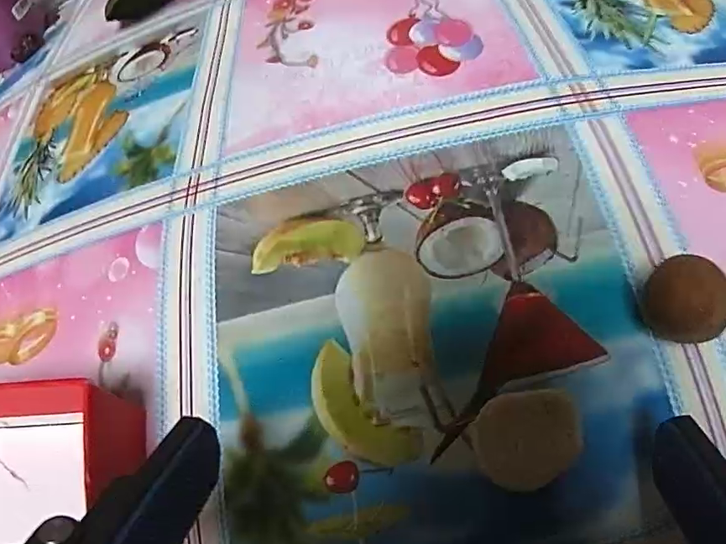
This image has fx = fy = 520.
Question: Passing an item from the spot of the beige chunk at pixel (524, 433) to the spot of the brown ball at pixel (688, 293), which image direction does it move: right or left?
Answer: right

Question: Which side of the beige chunk at pixel (524, 433) is the inner side, facing the brown ball at pixel (688, 293), in the image, left or right?
Answer: right

